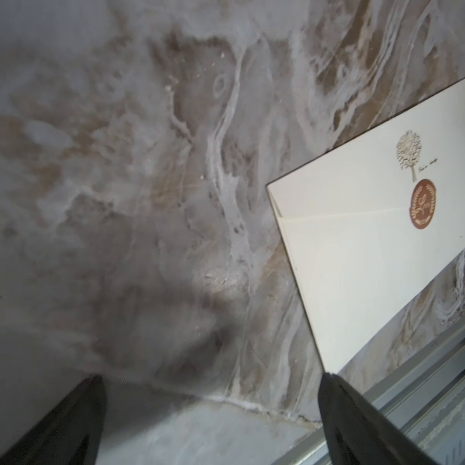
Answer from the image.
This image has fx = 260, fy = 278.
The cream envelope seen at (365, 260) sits 0.114 m from the gripper's fingertips.
